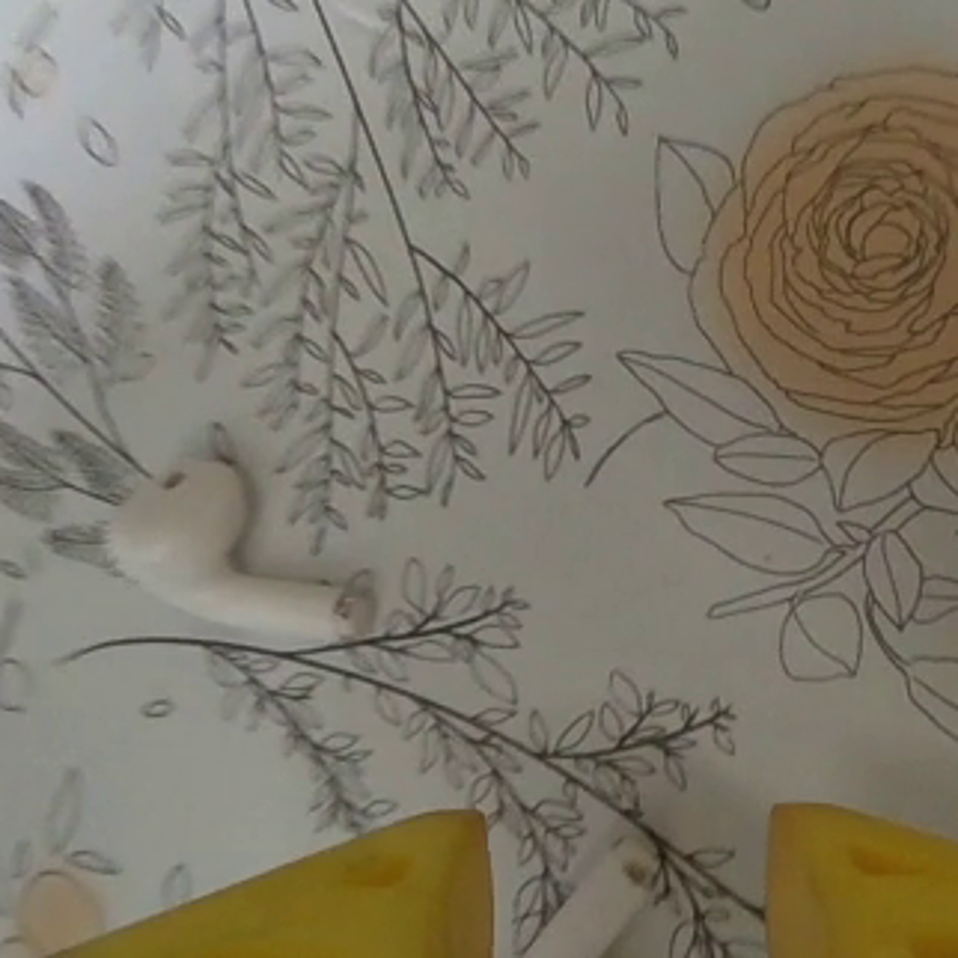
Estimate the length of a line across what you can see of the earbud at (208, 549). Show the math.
Real span ≈ 2.7 cm
Opposite edges: (141, 485), (304, 641)
Span in the image = √((304 − 141)² + (641 − 485)²) = 226 px
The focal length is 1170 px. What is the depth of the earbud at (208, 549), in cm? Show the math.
Depth = focal length × real span ÷ span in the image = 1170 × 2.7 ÷ 226 = 14.0 cm
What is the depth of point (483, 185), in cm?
13.9
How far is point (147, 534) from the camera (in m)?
0.136
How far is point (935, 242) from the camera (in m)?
0.121
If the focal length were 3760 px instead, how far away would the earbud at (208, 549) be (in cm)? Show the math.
Depth = focal length × real span ÷ span in the image = 3760 × 2.7 ÷ 226 = 44.9 cm
